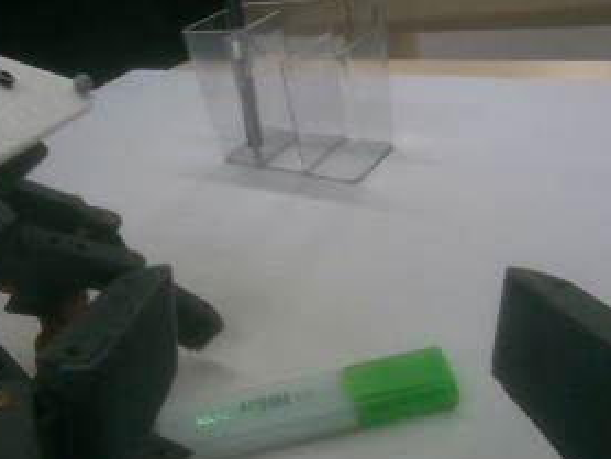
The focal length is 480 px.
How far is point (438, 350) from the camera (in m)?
0.187
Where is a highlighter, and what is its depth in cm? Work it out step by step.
Pixel: (321, 402)
Edges: (169, 439), (452, 375)
Apparent size = sqrt((452 - 169)^2 + (439 - 375)^2) = 290 px
Real size: about 10.8 cm
Depth = focal length * real size / apparent size = 480 * 10.8 / 290 = 17.9 cm
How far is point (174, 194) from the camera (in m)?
0.361
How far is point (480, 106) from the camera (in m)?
0.373
